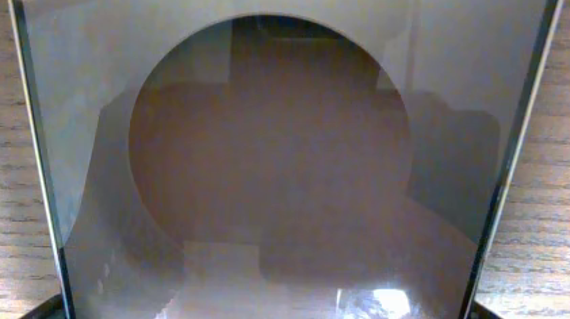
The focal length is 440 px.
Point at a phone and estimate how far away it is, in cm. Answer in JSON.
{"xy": [280, 69], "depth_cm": 6.8}
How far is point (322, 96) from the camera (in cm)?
7.0
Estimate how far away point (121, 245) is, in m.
0.081
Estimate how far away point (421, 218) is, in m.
0.077
